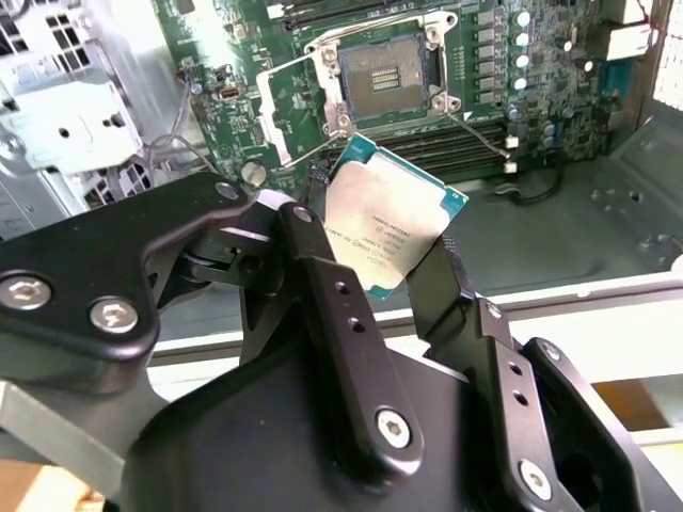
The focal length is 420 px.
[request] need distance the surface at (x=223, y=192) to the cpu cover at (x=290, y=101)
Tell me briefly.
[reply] That's roughly 22.6 cm.
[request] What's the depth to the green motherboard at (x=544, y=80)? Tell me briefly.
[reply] The green motherboard at (x=544, y=80) sits about 29.6 cm away.
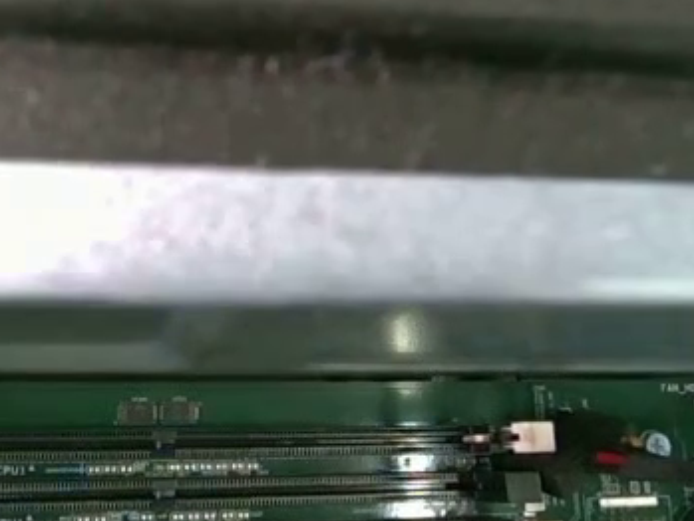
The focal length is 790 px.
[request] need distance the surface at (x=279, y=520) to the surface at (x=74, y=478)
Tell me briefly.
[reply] That's roughly 4.5 cm.
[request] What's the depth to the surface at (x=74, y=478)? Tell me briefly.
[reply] The surface at (x=74, y=478) sits about 16.1 cm away.
